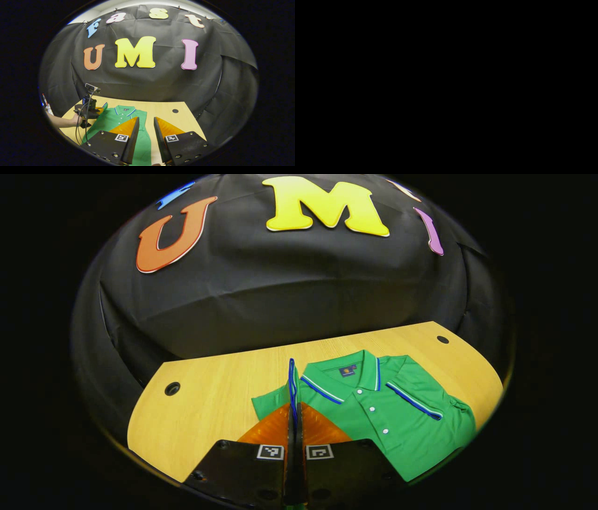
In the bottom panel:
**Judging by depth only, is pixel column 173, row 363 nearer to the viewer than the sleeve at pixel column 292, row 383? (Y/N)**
N.

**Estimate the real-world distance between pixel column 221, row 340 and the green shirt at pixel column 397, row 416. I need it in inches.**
Estimated: 17.4 in.

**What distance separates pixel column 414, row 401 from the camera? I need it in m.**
I'd say 0.173 m.

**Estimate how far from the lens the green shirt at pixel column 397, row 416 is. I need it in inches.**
It's roughly 6.4 in from the lens.

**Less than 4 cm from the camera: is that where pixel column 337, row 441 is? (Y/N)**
N.

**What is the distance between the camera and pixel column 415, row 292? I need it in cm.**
Pixel column 415, row 292 sits about 35.7 cm away.

